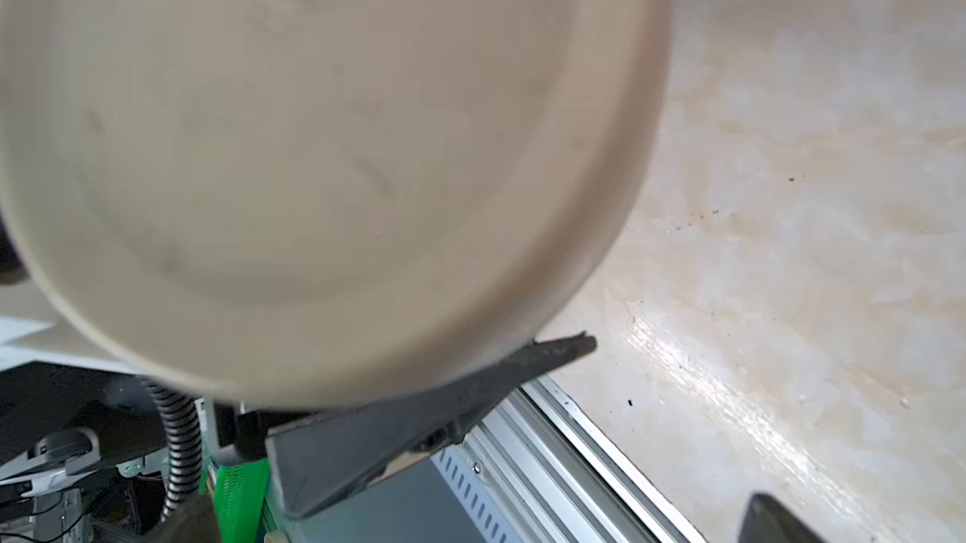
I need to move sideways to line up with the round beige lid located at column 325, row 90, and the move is 1.6 cm left.
